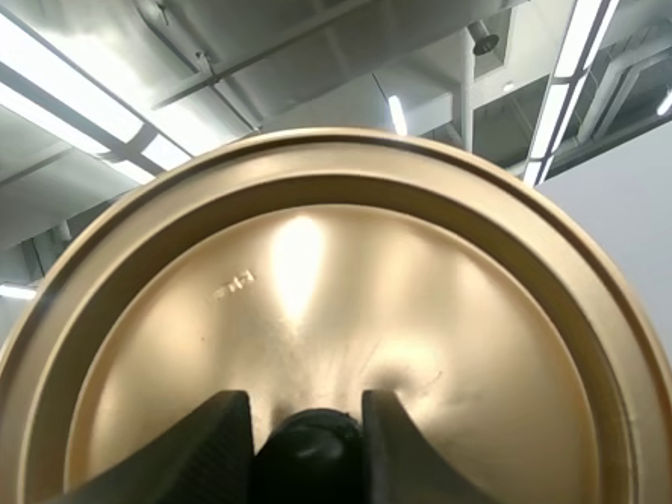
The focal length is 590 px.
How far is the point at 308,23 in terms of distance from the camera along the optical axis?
203.6 centimetres

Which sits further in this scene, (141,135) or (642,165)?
(141,135)

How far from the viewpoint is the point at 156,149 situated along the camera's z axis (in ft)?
7.048

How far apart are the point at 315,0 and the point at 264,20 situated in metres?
0.181

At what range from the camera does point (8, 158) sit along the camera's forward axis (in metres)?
2.139

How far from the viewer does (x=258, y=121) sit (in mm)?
2458

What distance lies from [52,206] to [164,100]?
737 millimetres

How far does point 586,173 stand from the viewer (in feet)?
1.313

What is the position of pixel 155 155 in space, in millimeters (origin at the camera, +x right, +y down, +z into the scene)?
(-648, -348, 2165)

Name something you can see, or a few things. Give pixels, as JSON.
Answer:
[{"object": "gold lid", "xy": [482, 344]}]

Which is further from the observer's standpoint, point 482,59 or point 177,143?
point 482,59

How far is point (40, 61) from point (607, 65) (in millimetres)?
3526

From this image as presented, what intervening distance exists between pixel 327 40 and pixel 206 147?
69.9 cm

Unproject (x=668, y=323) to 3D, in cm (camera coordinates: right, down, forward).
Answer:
(21.4, 4.6, 36.6)

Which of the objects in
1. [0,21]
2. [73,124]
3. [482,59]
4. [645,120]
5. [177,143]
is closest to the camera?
[0,21]

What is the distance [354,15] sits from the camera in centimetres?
206.9

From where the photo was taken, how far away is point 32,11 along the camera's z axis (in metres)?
1.732

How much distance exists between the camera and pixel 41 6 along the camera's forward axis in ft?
5.822
